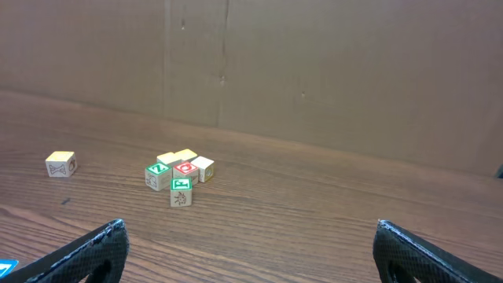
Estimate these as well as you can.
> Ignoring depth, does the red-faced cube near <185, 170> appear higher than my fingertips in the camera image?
Yes.
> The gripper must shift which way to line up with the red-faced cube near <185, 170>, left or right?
Confirmed: left.
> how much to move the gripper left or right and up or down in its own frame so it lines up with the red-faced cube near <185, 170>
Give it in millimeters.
It's 104 mm to the left and 142 mm down.
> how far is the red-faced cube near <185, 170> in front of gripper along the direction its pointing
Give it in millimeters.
Roughly 280 mm.
